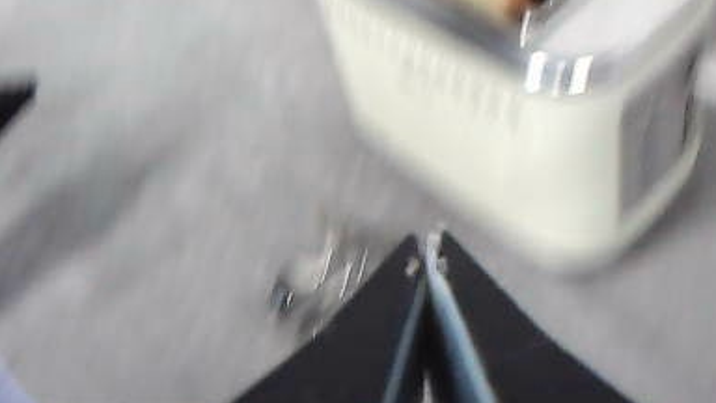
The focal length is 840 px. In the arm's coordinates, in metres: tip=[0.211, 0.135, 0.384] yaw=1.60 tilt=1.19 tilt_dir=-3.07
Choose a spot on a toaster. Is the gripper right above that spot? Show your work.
Toaster: at (517, 60)
Where the gripper would land: below the picture
Offset right in the picture ≈ 0.029 m
Offset up in the picture ≈ 0.259 m
Picture right, in the arm's axes = (cos(yaw), sin(yaw)) = (cos(1.60), sin(1.60)) = (-0.029, 1.000)
Picture up, in the arm's axes = (-sin(yaw), cos(yaw)) = (-1.000, -0.029)
Move = offset right · picture right + offset up · picture up = 0.029 · (-0.029, 1.000) + 0.259 · (-1.000, -0.029) = (-0.260, 0.021) m
New position = tip + move = (0.211, 0.135) + (-0.260, 0.021) = (-0.049, 0.156) m
Length of the move = √((-0.260)² + 0.021²) = 0.261 m
Lined up (within 0.02 m)? 0.261 ≥ 0.02, so no
